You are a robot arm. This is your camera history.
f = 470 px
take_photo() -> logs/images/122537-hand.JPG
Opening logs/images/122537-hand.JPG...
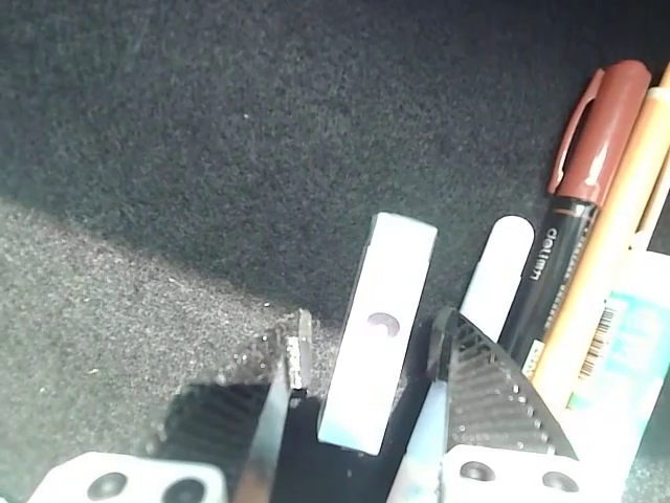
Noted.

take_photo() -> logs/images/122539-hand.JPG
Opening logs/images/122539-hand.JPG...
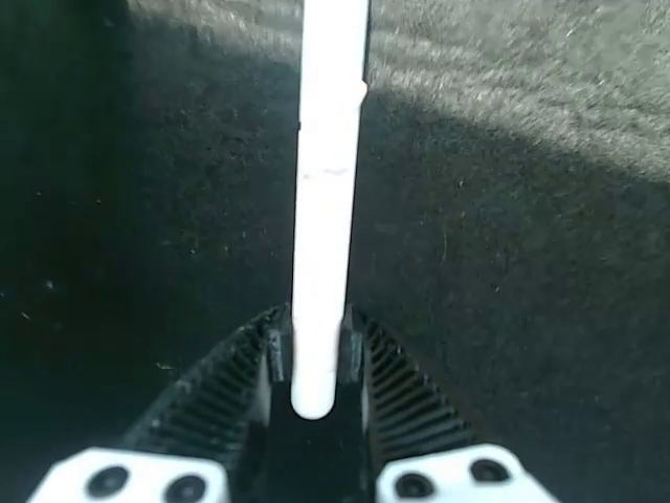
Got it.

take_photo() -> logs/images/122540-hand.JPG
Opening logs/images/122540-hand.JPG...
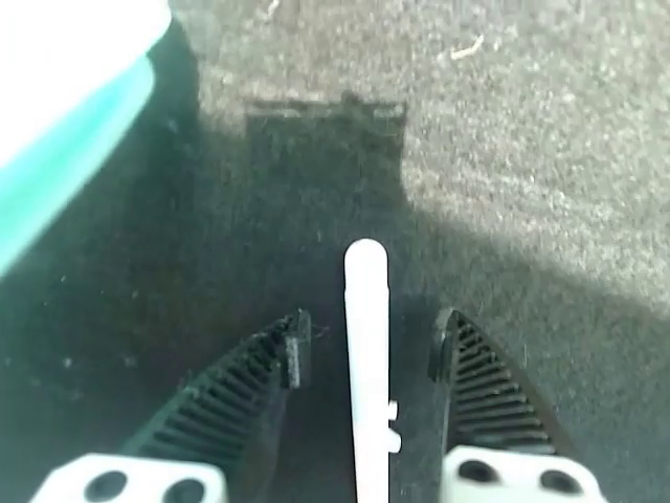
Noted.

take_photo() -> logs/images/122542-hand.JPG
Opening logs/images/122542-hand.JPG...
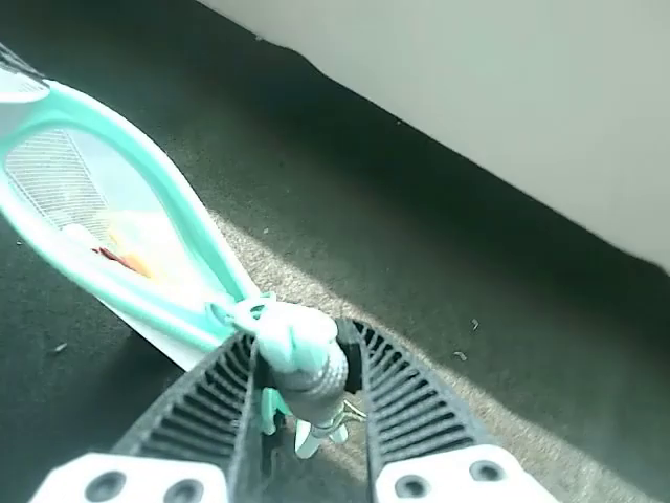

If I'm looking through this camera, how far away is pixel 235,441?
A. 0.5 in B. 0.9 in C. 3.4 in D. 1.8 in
C
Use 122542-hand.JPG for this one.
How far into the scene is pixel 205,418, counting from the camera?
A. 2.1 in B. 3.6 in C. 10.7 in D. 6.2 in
B
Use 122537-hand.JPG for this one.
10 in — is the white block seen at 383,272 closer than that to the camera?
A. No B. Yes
B
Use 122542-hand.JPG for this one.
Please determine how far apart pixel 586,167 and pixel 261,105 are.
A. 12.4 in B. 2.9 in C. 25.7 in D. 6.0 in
A
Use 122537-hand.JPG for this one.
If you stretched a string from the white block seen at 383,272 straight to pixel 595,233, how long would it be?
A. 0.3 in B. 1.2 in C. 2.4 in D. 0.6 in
C
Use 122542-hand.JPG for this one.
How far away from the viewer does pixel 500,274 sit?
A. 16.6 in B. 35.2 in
A
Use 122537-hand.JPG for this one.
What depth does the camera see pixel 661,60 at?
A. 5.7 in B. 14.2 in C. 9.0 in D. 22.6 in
A
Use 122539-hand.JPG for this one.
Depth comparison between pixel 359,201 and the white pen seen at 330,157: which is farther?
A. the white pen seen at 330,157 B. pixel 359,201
B
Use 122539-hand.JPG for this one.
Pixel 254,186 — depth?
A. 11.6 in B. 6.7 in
B
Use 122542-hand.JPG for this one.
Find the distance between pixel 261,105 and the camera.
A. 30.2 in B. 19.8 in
B
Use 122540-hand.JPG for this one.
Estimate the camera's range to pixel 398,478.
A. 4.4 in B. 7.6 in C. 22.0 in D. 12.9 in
B
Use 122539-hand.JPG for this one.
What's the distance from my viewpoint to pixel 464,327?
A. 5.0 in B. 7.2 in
B
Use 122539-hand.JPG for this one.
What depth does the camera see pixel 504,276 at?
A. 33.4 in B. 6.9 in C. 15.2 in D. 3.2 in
B
